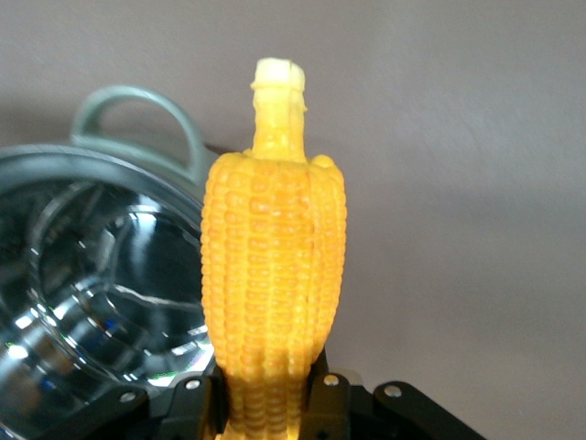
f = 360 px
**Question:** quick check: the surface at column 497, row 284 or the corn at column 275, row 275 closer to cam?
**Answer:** the corn at column 275, row 275

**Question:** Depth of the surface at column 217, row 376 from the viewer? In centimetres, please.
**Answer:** 12.5 centimetres

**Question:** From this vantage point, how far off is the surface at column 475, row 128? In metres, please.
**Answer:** 0.293 metres

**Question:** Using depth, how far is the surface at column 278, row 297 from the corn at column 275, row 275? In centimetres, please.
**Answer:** 0.7 centimetres

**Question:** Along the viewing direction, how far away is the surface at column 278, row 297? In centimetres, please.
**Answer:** 10.8 centimetres

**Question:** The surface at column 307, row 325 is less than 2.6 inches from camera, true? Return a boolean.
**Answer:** false

